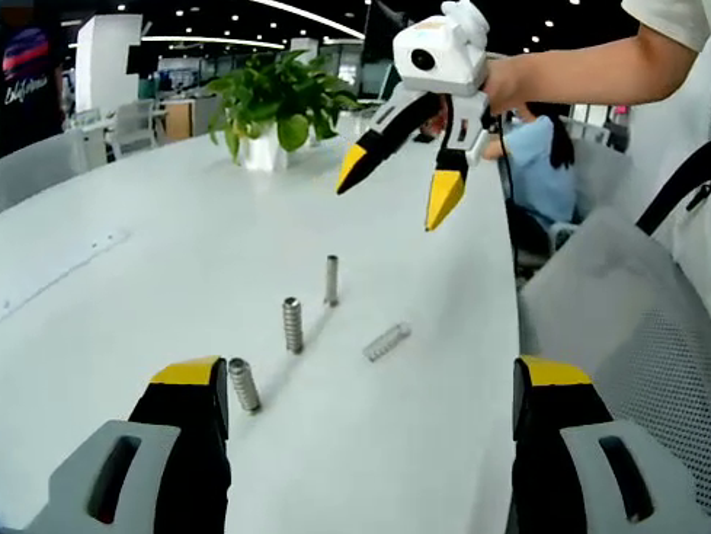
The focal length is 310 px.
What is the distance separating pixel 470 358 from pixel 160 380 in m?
0.266

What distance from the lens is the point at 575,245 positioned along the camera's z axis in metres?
0.289

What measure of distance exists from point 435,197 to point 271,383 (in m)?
0.204

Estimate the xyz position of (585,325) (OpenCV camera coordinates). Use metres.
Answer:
(0.225, 0.065, 0.239)

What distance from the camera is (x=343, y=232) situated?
18.83 inches

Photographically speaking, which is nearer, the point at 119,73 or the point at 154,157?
the point at 154,157

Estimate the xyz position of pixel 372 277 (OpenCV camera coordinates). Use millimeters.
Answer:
(22, 13, 383)

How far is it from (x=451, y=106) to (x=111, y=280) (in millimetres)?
457

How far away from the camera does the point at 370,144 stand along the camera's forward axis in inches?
10.79

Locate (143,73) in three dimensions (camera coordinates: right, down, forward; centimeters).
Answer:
(-265.7, -225.9, 253.0)

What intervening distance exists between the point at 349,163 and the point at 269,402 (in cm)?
22.5

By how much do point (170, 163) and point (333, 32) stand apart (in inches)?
236.00

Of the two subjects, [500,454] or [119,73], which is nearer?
[500,454]

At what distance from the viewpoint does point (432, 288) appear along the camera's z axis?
37.0 centimetres

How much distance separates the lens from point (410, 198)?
618 mm

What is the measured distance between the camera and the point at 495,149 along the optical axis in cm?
101.4

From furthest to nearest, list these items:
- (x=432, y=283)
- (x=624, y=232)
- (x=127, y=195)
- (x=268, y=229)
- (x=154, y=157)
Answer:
(x=154, y=157), (x=127, y=195), (x=268, y=229), (x=432, y=283), (x=624, y=232)

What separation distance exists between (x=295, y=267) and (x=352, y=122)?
1.320 meters

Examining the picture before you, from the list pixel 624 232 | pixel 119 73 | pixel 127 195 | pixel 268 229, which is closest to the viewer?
pixel 624 232

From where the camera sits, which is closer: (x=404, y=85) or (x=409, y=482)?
(x=409, y=482)

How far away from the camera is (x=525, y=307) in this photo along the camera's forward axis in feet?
1.109

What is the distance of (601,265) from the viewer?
0.246 m

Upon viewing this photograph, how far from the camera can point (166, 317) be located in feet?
0.941
